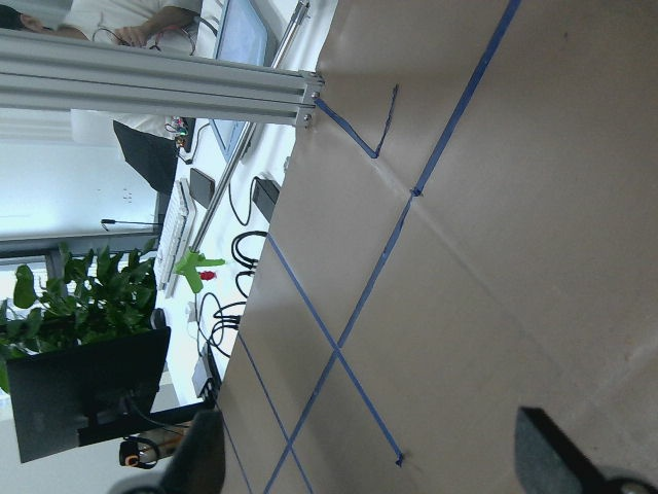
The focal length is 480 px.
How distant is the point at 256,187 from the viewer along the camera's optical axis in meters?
0.893

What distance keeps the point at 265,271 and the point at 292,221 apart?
0.426 ft

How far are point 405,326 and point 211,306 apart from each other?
821 millimetres

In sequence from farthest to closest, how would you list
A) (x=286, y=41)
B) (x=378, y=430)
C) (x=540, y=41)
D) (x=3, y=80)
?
(x=286, y=41)
(x=378, y=430)
(x=3, y=80)
(x=540, y=41)

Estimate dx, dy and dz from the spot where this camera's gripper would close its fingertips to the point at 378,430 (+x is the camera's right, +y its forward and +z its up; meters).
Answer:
(0.045, 0.409, -0.161)

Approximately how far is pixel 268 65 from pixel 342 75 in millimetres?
321

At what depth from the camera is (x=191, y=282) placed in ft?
3.666

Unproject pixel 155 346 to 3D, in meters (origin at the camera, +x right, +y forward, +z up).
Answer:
(-0.396, 1.080, -0.224)

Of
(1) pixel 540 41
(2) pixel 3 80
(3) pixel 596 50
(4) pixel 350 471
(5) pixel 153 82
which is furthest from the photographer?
(4) pixel 350 471

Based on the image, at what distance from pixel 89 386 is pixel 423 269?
0.901m

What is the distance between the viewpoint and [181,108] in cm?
52.6

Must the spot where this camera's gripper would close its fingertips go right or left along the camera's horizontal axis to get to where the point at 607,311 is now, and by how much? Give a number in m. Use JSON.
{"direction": "right", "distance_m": 0.184}

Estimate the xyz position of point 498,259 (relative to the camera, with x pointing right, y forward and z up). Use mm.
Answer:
(143, 410, -11)

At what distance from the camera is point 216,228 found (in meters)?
1.182

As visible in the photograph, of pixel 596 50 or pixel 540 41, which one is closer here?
pixel 596 50

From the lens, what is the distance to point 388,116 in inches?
20.09

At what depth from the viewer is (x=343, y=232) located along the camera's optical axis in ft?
1.953

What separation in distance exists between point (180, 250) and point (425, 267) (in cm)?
105.3

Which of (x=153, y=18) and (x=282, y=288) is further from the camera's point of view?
(x=153, y=18)

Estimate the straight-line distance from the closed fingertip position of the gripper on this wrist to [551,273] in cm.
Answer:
26.6

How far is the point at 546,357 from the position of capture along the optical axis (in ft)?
1.245

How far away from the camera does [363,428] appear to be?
0.595 metres

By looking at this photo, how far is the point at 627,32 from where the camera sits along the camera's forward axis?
0.311m

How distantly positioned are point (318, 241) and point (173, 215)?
85.6 cm

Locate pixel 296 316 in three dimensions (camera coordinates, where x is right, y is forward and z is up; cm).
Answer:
(-5.2, 71.6, -10.4)

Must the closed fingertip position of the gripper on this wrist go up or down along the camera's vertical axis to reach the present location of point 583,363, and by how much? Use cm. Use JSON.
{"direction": "down", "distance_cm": 2.9}

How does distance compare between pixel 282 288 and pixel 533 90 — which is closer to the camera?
pixel 533 90
